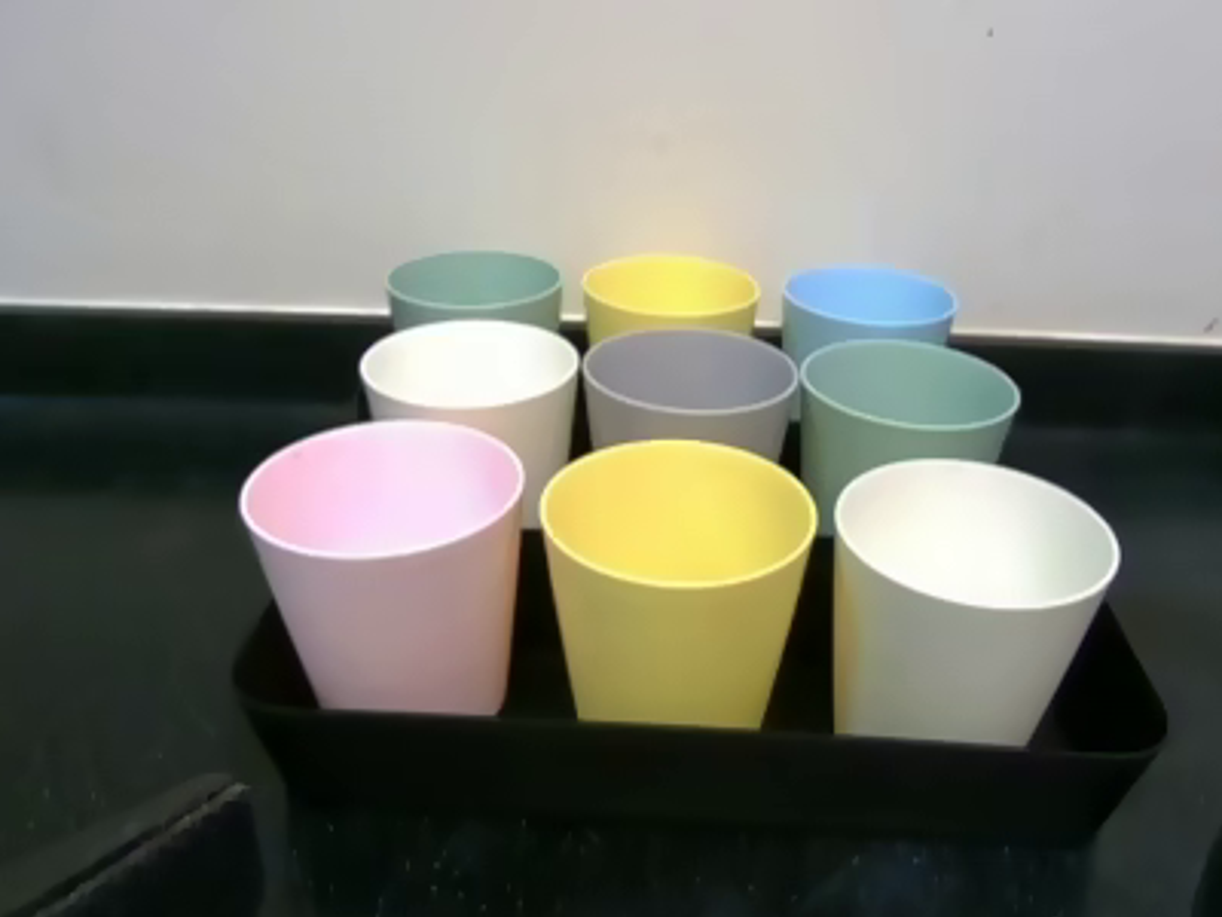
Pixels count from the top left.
Measured against the white cup located at 976,548, the yellow cup located at 676,515 falls to the left in the image.
If the robot picked up the white cup located at 976,548, it would carry it to the pink cup located at 383,502 by moving it to the left in the frame.
In image terms, the vertical direction the black tray located at 533,762 must move to reach the white cup located at 976,548 is up.
The black tray located at 533,762, when compared with the white cup located at 976,548 in the photo, sits on the left.
The vertical direction in the picture that takes the black tray located at 533,762 to the yellow cup located at 676,515 is up.
Toward the pink cup located at 383,502, the black tray located at 533,762 must move in the image in this vertical direction: up.
